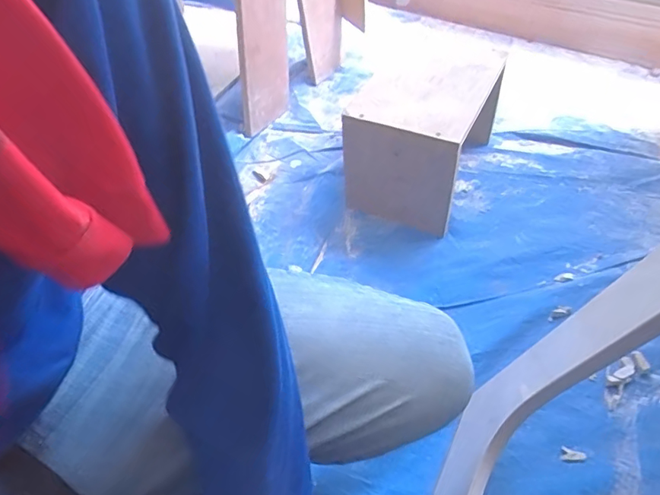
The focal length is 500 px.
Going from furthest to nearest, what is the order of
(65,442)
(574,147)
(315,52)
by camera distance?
(315,52) → (574,147) → (65,442)

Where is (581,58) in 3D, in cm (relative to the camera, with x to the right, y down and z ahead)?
(71.5, -53.7, 138.4)

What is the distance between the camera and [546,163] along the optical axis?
40.22 inches

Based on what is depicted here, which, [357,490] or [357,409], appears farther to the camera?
[357,490]

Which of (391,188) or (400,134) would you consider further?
(391,188)

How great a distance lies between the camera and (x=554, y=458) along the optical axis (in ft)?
2.037

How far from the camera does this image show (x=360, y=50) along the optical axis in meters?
1.288

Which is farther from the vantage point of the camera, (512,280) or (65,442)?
(512,280)

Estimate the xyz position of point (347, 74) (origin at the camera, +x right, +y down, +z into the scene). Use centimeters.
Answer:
(4.6, -44.2, 127.3)

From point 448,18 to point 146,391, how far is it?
1.443m

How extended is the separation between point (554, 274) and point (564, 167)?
305 millimetres

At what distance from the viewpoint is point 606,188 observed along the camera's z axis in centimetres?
97.7

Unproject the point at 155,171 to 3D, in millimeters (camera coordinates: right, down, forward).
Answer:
(-85, -37, 248)

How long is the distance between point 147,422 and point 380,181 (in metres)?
0.586

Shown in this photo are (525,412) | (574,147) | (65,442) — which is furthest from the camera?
(574,147)

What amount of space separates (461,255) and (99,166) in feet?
2.360

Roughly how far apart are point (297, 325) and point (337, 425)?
9.0 centimetres

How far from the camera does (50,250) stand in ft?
0.697

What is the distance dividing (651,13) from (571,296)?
950mm

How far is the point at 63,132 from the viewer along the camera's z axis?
198mm

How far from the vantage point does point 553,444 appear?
2.078ft

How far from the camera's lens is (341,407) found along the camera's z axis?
1.344ft

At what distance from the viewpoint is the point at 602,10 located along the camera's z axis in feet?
4.235
